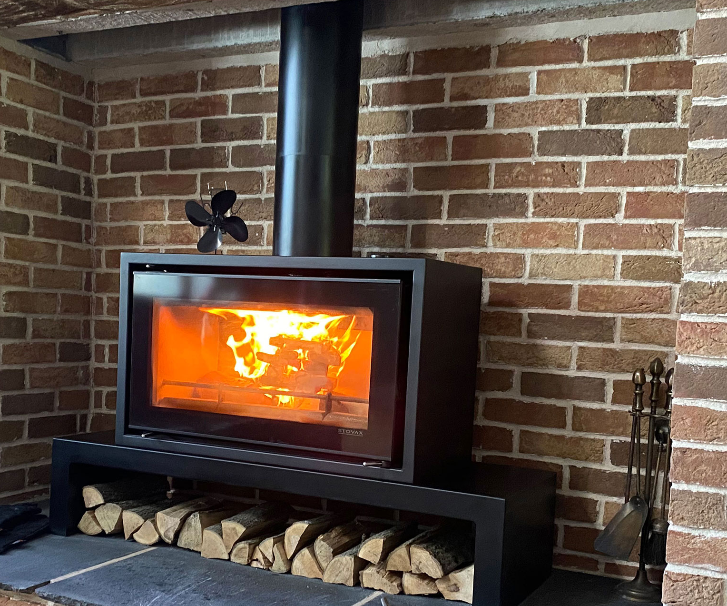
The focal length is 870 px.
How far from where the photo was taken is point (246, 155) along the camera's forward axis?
2.88m

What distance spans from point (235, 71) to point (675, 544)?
2017 millimetres

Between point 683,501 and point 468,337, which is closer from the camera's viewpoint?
point 683,501

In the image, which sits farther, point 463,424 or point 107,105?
point 107,105

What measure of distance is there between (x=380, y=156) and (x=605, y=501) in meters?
1.20

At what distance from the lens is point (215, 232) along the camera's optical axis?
105 inches

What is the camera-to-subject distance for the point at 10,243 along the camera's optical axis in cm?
285

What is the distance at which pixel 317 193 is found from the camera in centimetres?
236

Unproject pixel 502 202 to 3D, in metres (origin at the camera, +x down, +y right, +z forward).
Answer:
(-0.28, 0.39, 2.48)

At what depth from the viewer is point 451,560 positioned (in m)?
2.12

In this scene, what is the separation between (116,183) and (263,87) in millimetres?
670

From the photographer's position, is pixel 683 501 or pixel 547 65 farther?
pixel 547 65

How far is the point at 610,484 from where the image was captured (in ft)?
7.59

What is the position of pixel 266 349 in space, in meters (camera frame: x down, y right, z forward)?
(0.13, -0.26, 2.35)

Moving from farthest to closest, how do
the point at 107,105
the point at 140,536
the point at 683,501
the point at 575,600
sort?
the point at 107,105 → the point at 140,536 → the point at 575,600 → the point at 683,501

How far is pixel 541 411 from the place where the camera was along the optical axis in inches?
94.6

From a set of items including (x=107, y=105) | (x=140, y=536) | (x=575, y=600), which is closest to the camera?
(x=575, y=600)

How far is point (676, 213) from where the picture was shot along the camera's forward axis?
7.43 ft

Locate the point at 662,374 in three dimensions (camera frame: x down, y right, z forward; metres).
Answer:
(0.18, 0.76, 2.18)

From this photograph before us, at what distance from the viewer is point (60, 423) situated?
3046 millimetres

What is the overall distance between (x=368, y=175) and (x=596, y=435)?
1.03 meters

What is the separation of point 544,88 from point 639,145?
315 millimetres

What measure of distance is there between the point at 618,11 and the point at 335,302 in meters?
1.06
